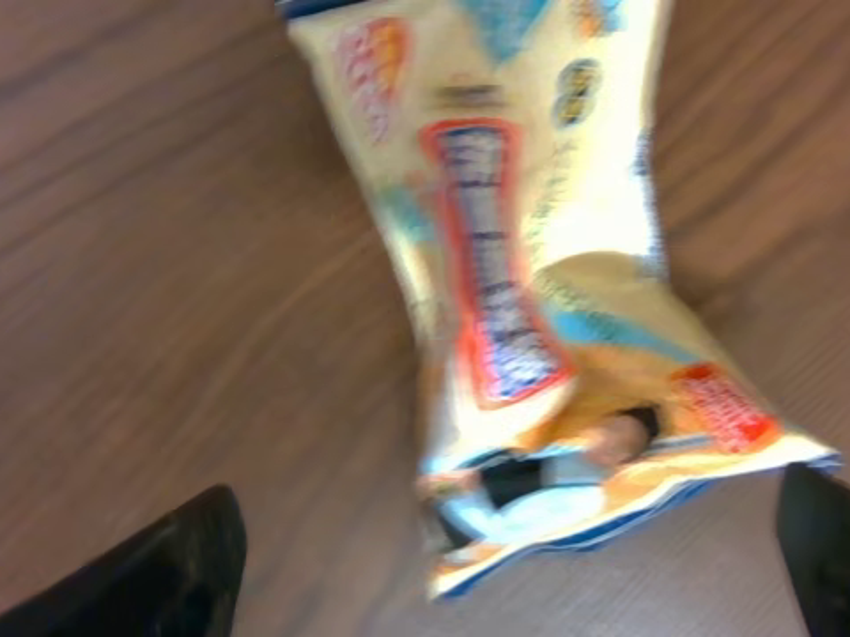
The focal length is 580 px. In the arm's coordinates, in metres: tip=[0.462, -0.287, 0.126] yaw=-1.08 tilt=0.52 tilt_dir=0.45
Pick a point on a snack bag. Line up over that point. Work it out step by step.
Snack bag: pixel (594, 414)
Where the gripper would land: (490, 460)
Offset right in the image: about 0.029 m
Offset up in the image: about 0.013 m
Image right, in the arm's axes = (cos(yaw), sin(yaw)) = (cos(-1.08), sin(-1.08)) = (0.471, -0.882)
Image up, in the arm's axes = (-sin(yaw), cos(yaw)) = (0.882, 0.471)
Move = offset right * image right + offset up * image up = 0.029 * (0.471, -0.882) + 0.013 * (0.882, 0.471) = (0.025, -0.019) m
Target = tip + move = (0.462, -0.287) + (0.025, -0.019) = (0.487, -0.306) m
Distance to move = sqrt(0.025^2 + (-0.019)^2) = 0.031 m
Already lined up (within 0.02 m)? 0.031 >= 0.02, so no
